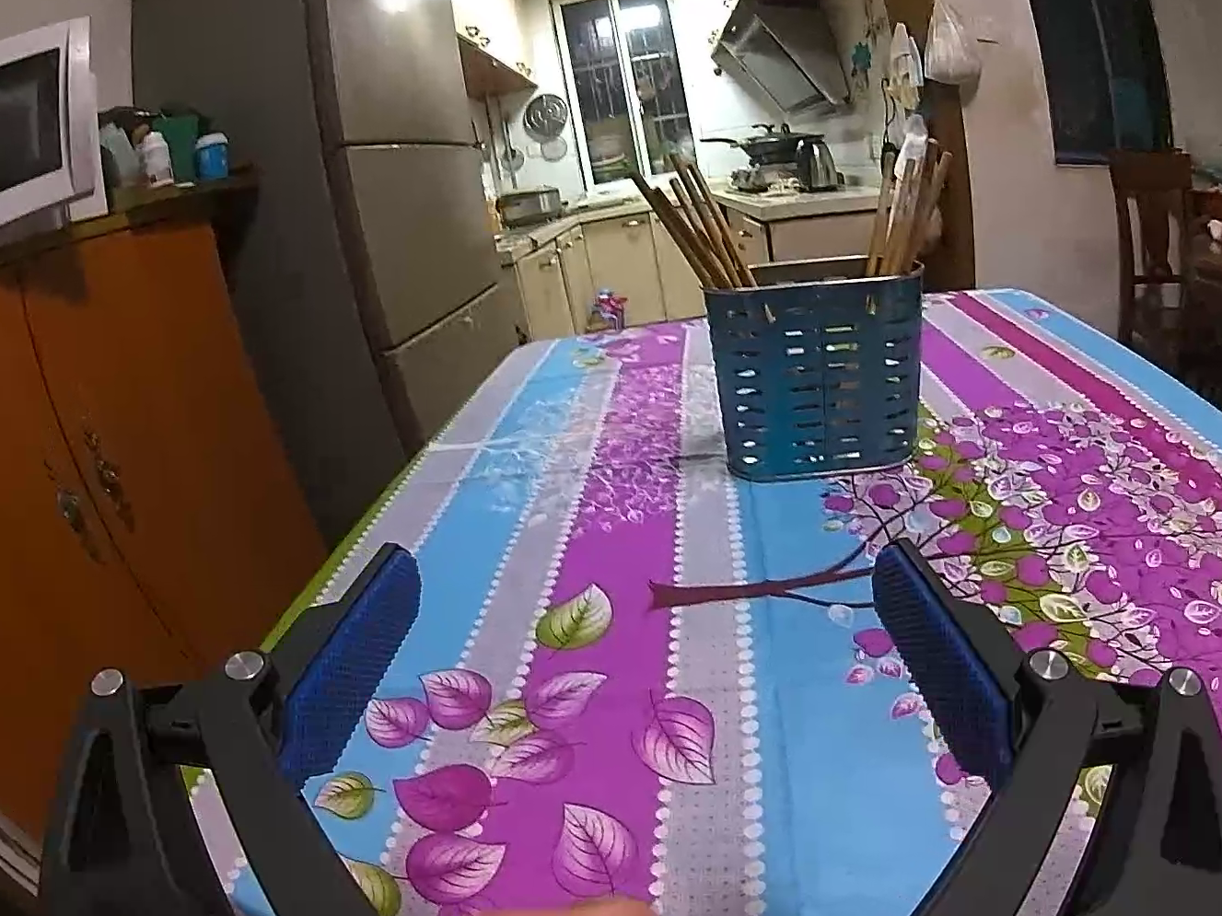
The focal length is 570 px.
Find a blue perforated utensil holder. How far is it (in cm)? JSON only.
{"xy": [816, 353], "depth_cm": 36.0}
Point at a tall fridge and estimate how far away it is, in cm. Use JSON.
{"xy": [294, 28], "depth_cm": 69.3}
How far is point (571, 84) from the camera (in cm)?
331.9
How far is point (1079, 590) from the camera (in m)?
0.226
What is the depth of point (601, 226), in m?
3.158
